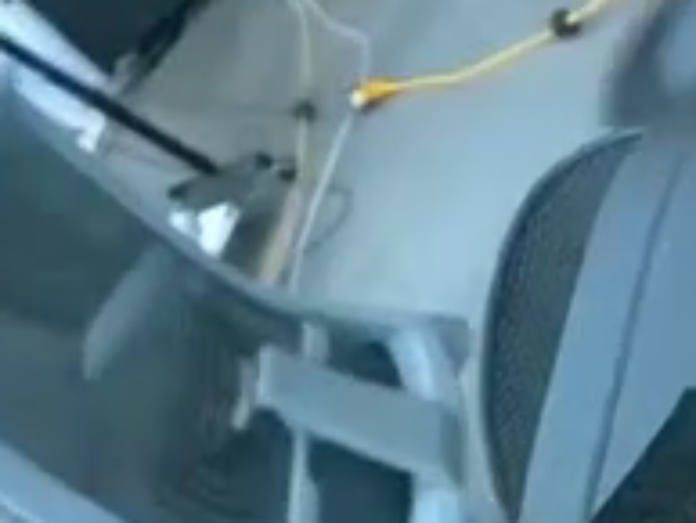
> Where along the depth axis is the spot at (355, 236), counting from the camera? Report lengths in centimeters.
290.7 centimeters
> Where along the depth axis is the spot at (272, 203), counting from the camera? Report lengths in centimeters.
337.8 centimeters
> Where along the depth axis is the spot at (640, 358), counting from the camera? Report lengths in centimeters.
12.0 centimeters
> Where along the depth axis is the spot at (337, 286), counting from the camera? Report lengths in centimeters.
285.4 centimeters
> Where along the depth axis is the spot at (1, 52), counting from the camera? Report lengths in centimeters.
331.3 centimeters
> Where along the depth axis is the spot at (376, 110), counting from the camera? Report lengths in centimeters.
317.9 centimeters
